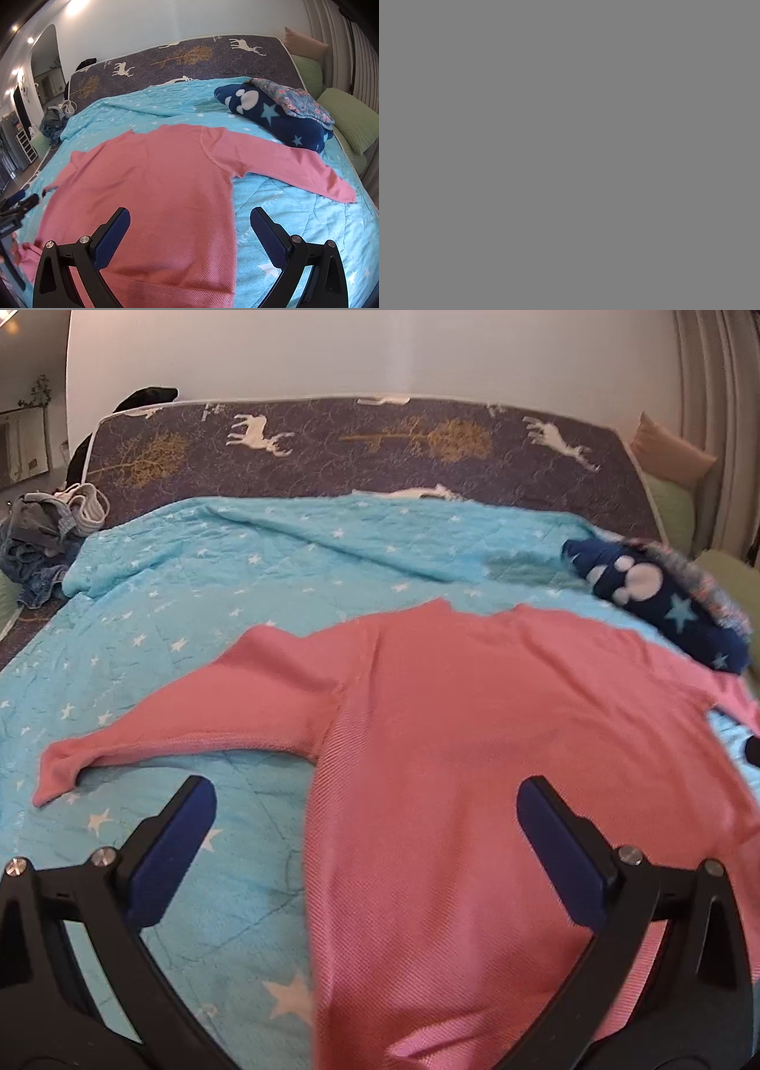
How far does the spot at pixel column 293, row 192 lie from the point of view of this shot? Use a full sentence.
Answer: The distance between the lens and the spot at pixel column 293, row 192 is 0.185 metres.
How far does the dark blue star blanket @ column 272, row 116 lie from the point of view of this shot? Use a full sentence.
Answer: The distance between the lens and the dark blue star blanket @ column 272, row 116 is 0.294 metres.
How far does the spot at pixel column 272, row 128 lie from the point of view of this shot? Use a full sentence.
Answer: The distance between the lens and the spot at pixel column 272, row 128 is 0.309 metres.
